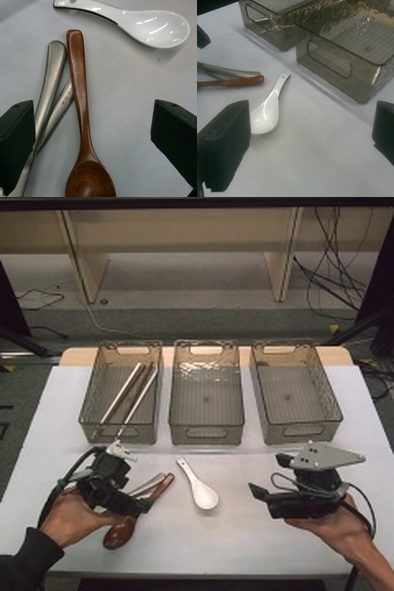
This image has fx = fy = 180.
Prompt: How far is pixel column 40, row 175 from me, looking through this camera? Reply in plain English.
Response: The camera is 145 millimeters from pixel column 40, row 175.

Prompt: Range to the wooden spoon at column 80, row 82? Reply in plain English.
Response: I'd estimate 158 millimeters.

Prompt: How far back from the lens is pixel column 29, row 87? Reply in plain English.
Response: 157 millimeters from the camera.

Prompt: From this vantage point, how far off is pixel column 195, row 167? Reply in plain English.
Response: It's about 75 millimeters away.

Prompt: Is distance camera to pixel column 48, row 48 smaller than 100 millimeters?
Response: no

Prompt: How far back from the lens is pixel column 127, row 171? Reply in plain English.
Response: The depth is 163 millimeters.

